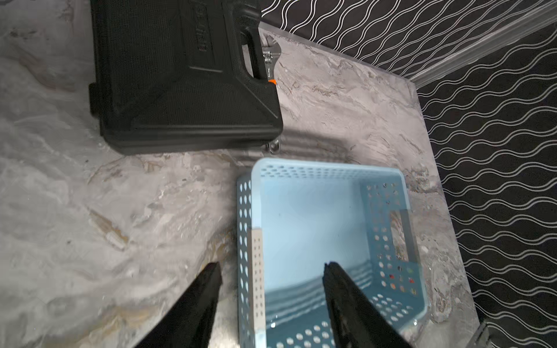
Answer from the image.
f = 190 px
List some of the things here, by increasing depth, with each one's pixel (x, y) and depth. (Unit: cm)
- black plastic tool case: [172, 75], 19.0 cm
- light blue plastic basket: [295, 218], 30.9 cm
- metal adjustable wrench: [271, 52], 33.8 cm

